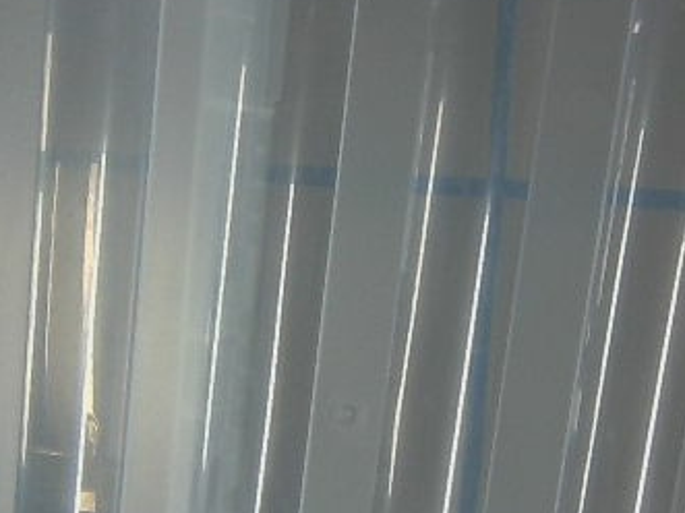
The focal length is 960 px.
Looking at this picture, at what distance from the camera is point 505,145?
475mm

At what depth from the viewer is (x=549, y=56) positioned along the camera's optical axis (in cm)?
46.7

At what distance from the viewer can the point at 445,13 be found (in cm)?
47.1

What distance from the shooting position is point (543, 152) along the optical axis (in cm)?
47.3

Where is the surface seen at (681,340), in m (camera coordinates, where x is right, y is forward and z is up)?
(0.173, 0.475, -0.043)

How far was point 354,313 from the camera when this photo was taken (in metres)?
0.497

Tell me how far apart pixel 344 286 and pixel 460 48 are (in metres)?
0.133

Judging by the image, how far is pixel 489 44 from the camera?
1.542ft

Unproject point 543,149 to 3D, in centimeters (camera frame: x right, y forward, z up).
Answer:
(10.0, 47.3, 5.3)

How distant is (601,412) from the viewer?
19.15 inches

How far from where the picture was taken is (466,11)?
469mm

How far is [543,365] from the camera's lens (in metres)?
0.488

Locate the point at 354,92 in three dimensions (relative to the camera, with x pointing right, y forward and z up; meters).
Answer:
(0.006, 0.482, 0.082)
